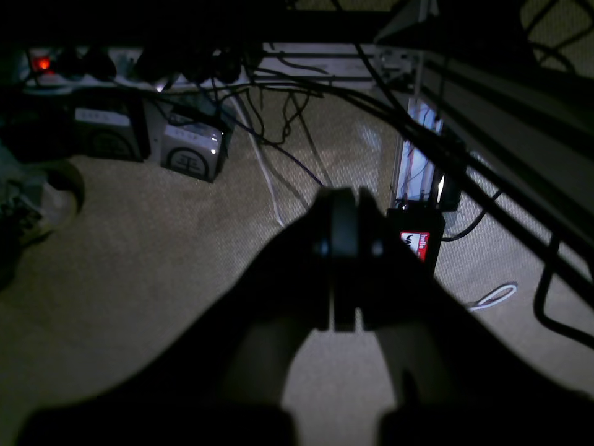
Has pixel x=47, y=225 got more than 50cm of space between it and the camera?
Yep.

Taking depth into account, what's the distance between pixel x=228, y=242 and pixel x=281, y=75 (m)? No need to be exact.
0.33m.

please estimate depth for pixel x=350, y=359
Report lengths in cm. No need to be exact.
82cm.

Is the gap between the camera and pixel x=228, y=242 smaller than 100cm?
Yep.

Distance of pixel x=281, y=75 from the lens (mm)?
478mm.

